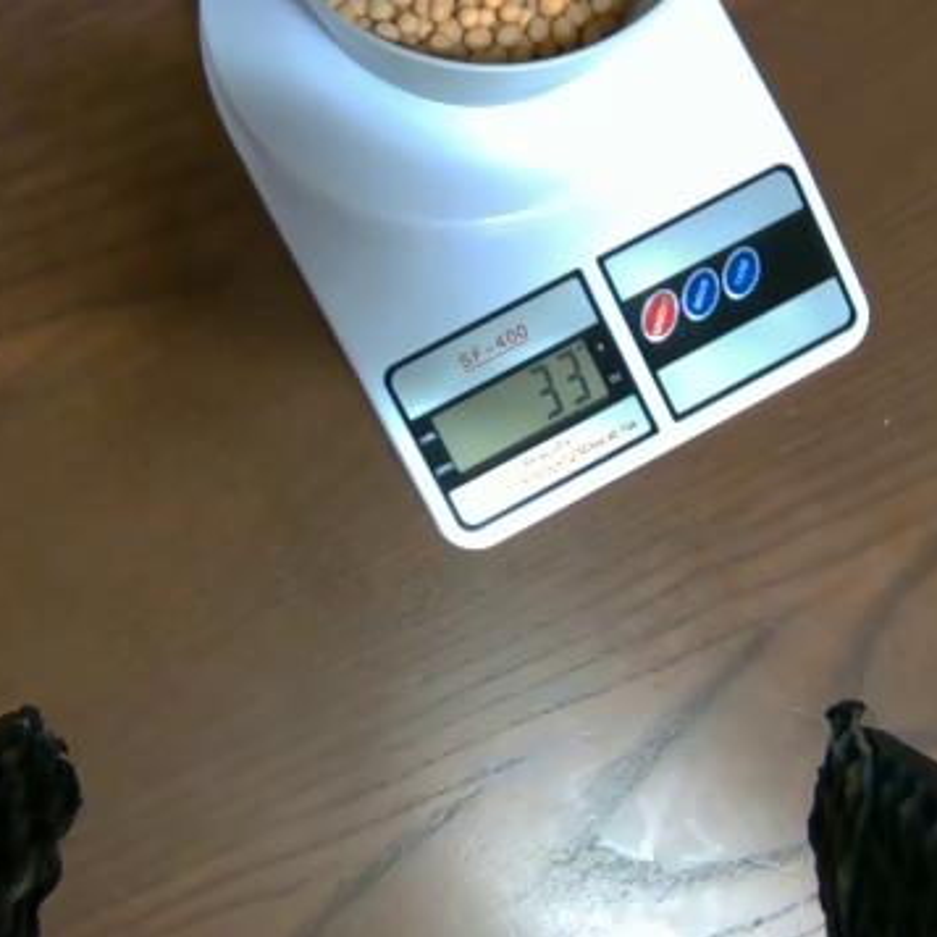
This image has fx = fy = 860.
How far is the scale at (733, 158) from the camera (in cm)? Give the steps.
True size ≈ 15.1 cm
Edge pixels: (313, 291), (751, 58)
Size in the image = sqrt((751 - 313)^2 + (291 - 58)^2) = 496 px
Depth = focal length * true size / size in the image = 860 * 15.1 / 496 = 26.2 cm
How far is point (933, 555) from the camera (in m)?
0.280
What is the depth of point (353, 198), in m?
0.234
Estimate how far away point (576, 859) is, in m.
0.271
